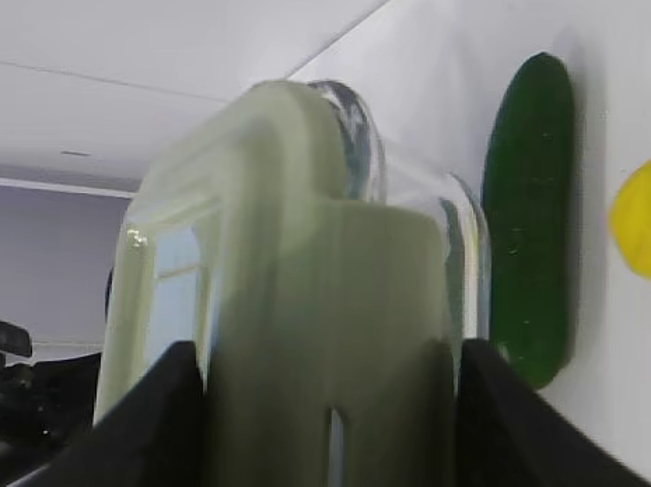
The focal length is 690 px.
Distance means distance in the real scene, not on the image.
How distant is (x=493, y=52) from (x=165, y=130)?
0.669 metres

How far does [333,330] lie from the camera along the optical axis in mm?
93

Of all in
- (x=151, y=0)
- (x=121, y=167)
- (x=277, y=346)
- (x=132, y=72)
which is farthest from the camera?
(x=121, y=167)

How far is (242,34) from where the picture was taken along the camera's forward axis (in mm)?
662

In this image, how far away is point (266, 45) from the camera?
2.264 ft

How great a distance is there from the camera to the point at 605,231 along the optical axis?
32.9 cm

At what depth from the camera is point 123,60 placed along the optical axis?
2.480 ft

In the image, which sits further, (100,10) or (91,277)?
(91,277)

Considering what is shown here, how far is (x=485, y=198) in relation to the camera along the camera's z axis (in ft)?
1.154

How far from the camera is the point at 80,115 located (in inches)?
37.00

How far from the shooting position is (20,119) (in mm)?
967

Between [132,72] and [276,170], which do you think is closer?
[276,170]

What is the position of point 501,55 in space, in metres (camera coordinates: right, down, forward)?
(0.107, -0.114, 0.416)

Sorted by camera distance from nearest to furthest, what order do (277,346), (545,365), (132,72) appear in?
(277,346)
(545,365)
(132,72)

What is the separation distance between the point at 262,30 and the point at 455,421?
0.588 m

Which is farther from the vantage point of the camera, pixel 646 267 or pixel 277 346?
pixel 646 267

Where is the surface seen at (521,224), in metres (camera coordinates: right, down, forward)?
(0.095, -0.009, 0.333)

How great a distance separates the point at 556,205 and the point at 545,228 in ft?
0.044

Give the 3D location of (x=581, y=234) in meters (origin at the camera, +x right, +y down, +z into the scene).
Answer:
(0.127, -0.005, 0.342)

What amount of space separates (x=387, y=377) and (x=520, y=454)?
0.020 meters

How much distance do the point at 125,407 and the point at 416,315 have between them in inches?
1.68

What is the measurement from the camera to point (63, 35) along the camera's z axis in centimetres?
68.5
